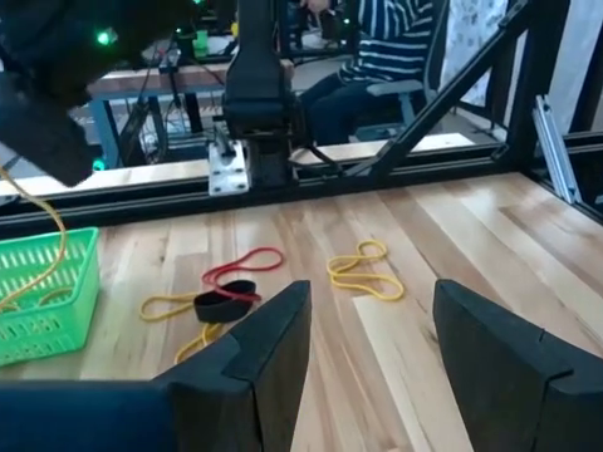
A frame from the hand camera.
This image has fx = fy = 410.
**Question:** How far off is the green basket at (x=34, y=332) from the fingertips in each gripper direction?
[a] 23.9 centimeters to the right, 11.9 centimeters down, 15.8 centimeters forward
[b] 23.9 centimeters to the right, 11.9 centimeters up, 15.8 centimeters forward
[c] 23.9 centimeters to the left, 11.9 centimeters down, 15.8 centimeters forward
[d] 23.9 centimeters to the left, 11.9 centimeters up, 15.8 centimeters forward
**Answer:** c

